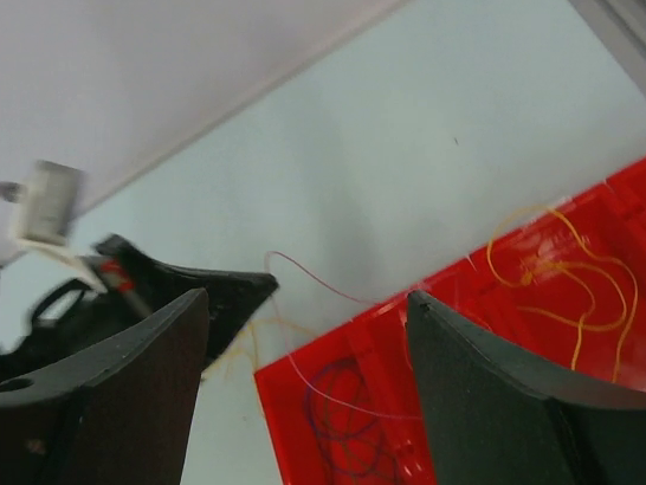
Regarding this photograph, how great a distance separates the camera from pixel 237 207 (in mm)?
668

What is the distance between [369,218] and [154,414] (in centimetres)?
47.3

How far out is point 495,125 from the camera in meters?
0.52

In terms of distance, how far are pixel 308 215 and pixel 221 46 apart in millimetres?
278

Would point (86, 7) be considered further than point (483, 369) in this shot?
Yes

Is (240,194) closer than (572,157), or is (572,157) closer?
(572,157)

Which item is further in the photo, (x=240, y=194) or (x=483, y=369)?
(x=240, y=194)

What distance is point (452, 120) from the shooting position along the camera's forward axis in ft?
1.79

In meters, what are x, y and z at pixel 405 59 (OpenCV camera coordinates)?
(0.107, -0.239, 0.606)

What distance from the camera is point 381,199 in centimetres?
55.7

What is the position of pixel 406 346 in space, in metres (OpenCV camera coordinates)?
(0.079, 0.099, 0.444)

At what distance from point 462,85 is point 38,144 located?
2.113 feet

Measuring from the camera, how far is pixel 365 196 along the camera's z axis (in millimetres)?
569

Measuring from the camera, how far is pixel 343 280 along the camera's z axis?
546 millimetres

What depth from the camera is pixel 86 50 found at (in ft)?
1.99

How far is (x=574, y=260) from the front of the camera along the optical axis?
0.43m

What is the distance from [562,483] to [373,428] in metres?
0.44

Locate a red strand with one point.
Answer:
[317,279]
